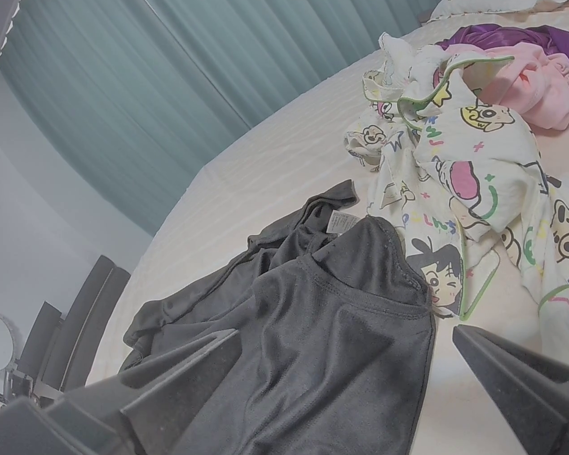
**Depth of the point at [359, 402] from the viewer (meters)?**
Looks like 0.128 m.

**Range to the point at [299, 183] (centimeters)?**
Its depth is about 39.6 cm.

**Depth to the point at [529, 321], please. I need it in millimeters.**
Its depth is about 84 mm.

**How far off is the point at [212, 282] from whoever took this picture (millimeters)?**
352 mm from the camera.

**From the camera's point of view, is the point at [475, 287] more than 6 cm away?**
yes

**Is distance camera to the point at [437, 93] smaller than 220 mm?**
yes

